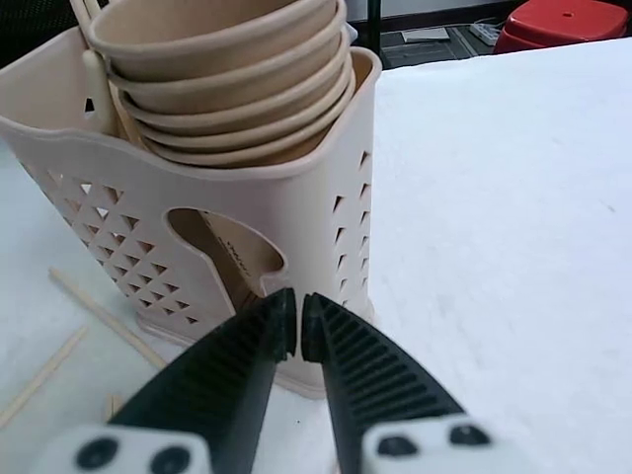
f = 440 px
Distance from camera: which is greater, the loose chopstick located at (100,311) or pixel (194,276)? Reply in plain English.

When the loose chopstick located at (100,311) and pixel (194,276) are compared by camera distance, the farther is the loose chopstick located at (100,311).

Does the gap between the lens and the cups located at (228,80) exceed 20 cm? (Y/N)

N

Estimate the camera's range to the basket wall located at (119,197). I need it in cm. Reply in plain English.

The distance between the lens and the basket wall located at (119,197) is 17.0 cm.

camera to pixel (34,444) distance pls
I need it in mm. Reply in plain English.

Measured from the camera, pixel (34,444) is 240 mm away.

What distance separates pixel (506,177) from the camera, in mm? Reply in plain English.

The distance between the lens and pixel (506,177) is 338 mm.

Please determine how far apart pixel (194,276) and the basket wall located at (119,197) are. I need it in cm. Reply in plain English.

The distance separating pixel (194,276) and the basket wall located at (119,197) is roughly 4.8 cm.

